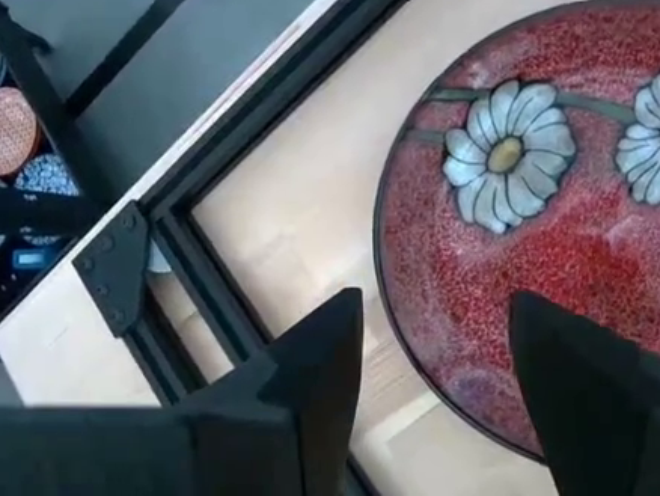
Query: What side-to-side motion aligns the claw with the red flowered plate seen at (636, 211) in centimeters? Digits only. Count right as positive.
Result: 10.2
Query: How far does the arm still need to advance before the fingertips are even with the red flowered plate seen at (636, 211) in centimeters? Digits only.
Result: 12.2
